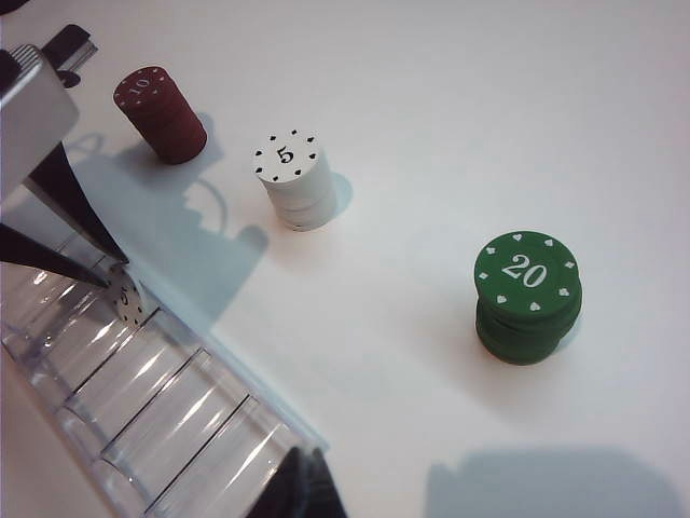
| farther from viewpoint the spot at pixel (217, 29) vs the spot at pixel (551, 392) | the spot at pixel (217, 29) |
| depth reading for the spot at pixel (573, 84) | 30.9cm |
| greater camera distance (the spot at pixel (128, 244), the spot at pixel (496, 228)) | the spot at pixel (128, 244) |
| z offset the spot at pixel (9, 200) from the box near (162, 411) | 11.9cm |
| the chip near (130, 303)–the box near (162, 411) distance | 6.7cm |
